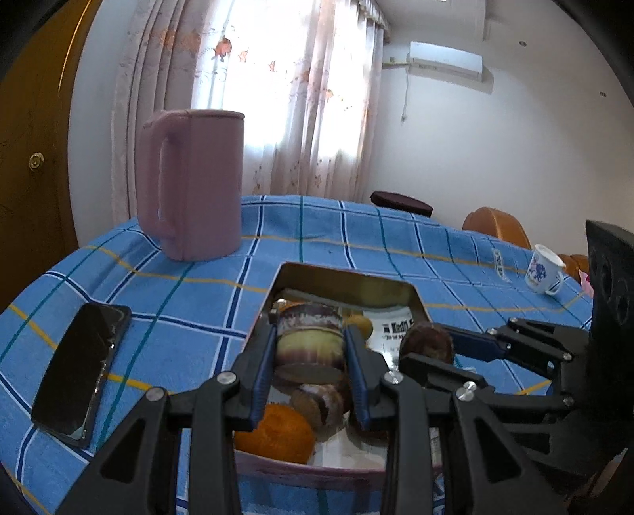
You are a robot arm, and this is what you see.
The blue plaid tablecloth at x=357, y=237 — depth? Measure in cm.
43.4 cm
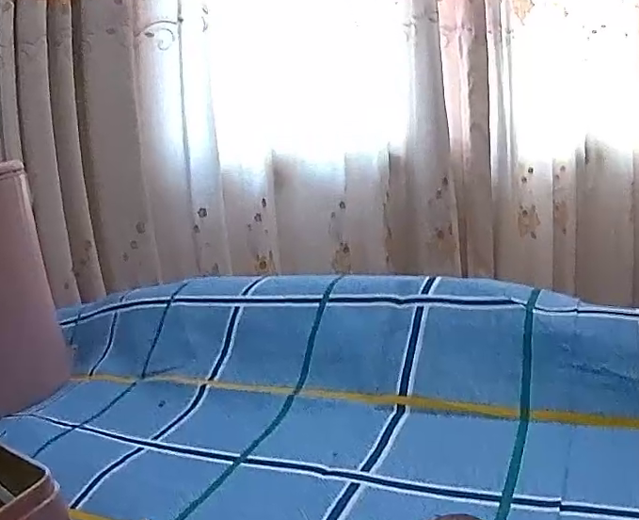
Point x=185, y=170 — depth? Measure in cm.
116.5 cm
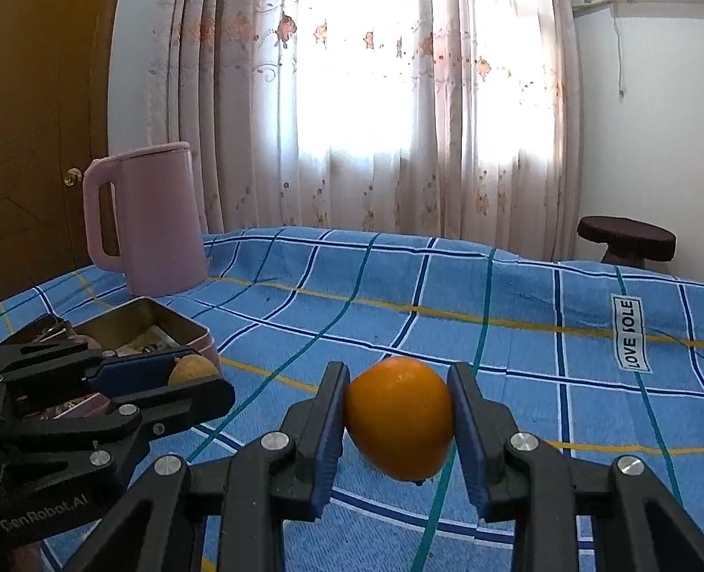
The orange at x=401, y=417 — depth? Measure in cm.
9.7 cm
